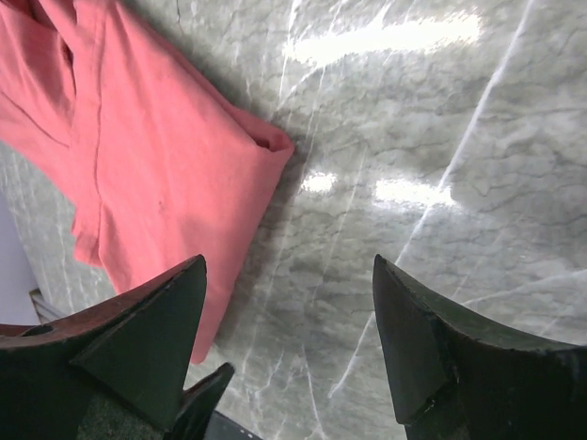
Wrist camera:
The surface at (570, 306) is how far from the surface at (122, 306)? Roughly is fine.
Answer: 18 cm or so.
Depth ordering question: the surface at (454, 292) in front of the surface at (571, 276) relative to the camera? Return a boolean.
Answer: false
depth check: the surface at (142, 63) vs the surface at (327, 26), which is farther
Answer: It's the surface at (142, 63).
how far is the surface at (571, 276) from the surface at (454, 292) in real life
Roughly is fine.
Answer: My estimate is 5 cm.
what depth is the surface at (570, 306) at
Roughly is fine.
Answer: Somewhere near 16 cm.
How far is the surface at (327, 26) located from the surface at (193, 120)? Roughly is fine.
Answer: roughly 10 cm
